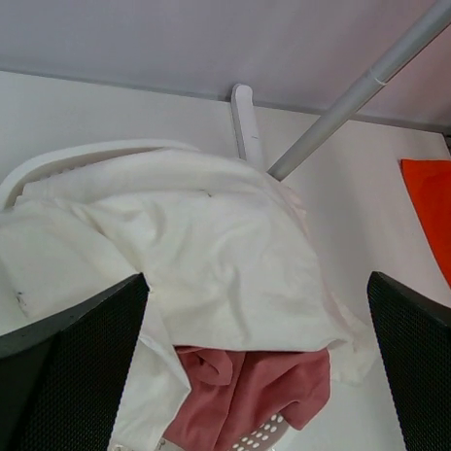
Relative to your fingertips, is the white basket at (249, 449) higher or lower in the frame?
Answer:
lower
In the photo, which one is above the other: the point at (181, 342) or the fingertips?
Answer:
the fingertips
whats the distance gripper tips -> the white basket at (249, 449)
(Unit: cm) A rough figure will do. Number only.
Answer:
28
